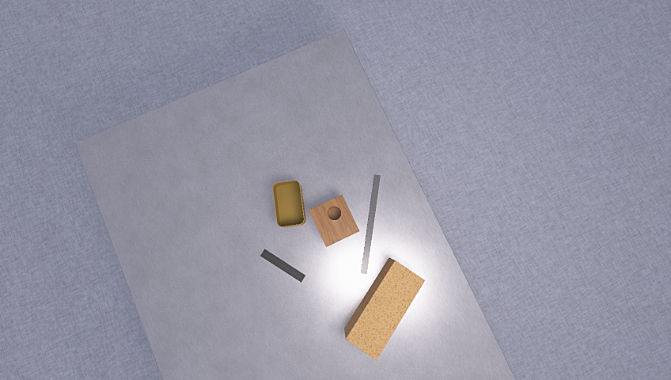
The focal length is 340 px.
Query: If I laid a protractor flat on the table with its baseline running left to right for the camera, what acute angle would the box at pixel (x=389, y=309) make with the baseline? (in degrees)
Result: 57
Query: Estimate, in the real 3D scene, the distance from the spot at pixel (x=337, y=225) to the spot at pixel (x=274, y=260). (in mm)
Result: 188
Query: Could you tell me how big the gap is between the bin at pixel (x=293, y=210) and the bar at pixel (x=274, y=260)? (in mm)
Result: 71
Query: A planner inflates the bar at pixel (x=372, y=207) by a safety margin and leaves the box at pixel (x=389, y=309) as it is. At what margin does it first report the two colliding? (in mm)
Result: 24
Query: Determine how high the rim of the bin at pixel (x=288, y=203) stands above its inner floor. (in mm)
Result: 44
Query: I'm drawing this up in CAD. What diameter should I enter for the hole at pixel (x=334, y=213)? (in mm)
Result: 34
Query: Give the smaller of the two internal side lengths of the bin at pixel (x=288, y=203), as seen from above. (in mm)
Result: 66
